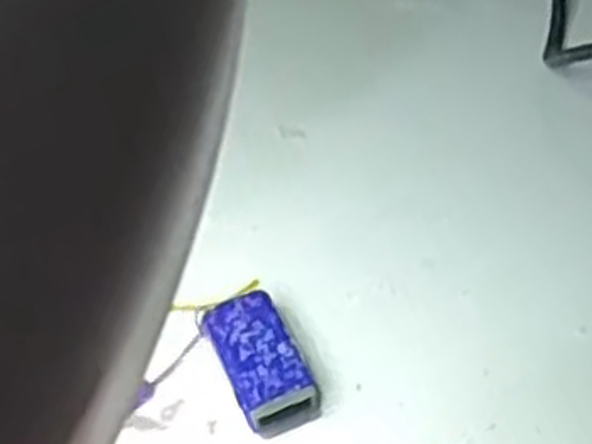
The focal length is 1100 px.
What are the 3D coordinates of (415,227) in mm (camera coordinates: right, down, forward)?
(41, 2, 376)

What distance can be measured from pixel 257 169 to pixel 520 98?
0.330ft

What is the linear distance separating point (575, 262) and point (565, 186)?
33mm

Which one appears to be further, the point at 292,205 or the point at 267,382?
the point at 292,205

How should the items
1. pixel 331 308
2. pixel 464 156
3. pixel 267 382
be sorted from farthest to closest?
1. pixel 464 156
2. pixel 331 308
3. pixel 267 382

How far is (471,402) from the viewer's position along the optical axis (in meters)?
0.33

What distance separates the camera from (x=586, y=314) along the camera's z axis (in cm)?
34.1

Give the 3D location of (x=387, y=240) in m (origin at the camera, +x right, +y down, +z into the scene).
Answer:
(0.031, 0.006, 0.373)

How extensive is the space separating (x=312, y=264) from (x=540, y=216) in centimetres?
7.9

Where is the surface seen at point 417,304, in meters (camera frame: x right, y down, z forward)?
(0.039, 0.026, 0.352)

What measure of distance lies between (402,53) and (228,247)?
124 millimetres

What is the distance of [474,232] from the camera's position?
0.37 m

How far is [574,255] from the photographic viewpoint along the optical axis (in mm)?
357

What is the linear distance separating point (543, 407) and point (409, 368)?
0.138 ft

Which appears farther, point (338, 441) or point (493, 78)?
point (493, 78)

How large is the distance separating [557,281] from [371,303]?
0.198ft

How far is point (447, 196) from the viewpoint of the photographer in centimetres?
38.3

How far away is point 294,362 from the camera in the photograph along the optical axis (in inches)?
12.76

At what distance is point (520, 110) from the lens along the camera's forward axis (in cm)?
40.3

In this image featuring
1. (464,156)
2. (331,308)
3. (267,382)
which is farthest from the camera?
(464,156)

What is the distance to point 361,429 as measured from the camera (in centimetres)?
32.3

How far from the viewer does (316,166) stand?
0.40 m

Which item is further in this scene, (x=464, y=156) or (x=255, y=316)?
(x=464, y=156)
